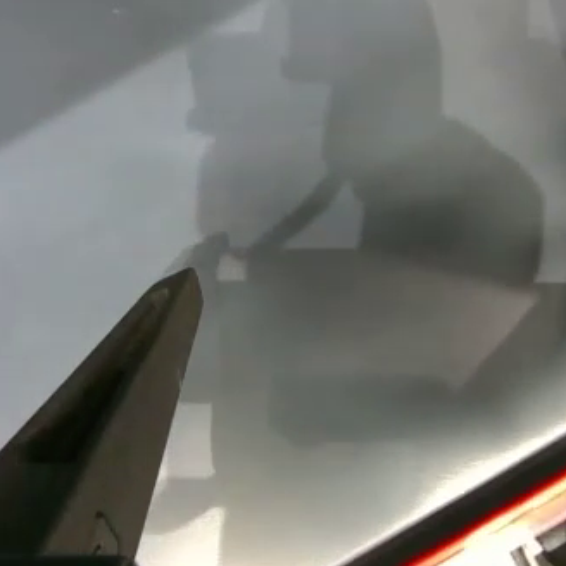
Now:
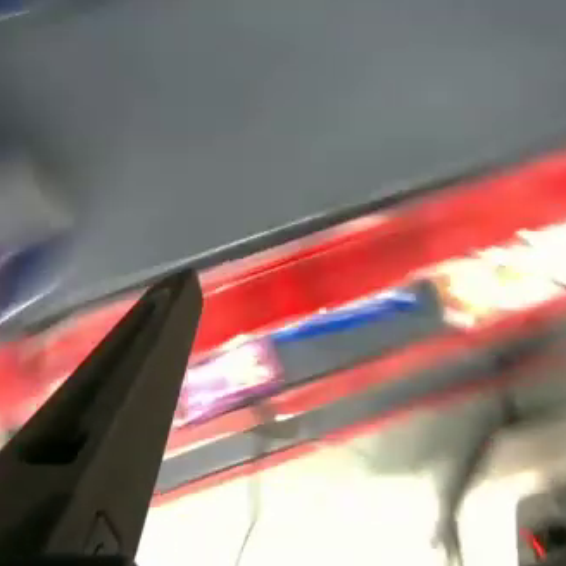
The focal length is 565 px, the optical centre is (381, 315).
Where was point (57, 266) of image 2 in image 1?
out of view
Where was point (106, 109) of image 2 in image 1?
out of view
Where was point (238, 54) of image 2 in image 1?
out of view
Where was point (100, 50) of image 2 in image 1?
out of view
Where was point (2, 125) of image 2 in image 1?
out of view
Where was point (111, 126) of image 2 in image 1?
out of view
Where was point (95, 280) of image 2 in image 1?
out of view
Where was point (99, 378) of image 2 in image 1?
on the gripper
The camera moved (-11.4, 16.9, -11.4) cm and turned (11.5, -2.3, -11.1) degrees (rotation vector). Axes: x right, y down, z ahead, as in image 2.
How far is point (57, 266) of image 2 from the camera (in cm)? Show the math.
In image 1: out of view, so can't triangulate
Depth by eye ≈ 23.7 cm
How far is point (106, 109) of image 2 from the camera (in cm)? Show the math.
In image 1: out of view, so can't triangulate
Depth by eye ≈ 25.6 cm
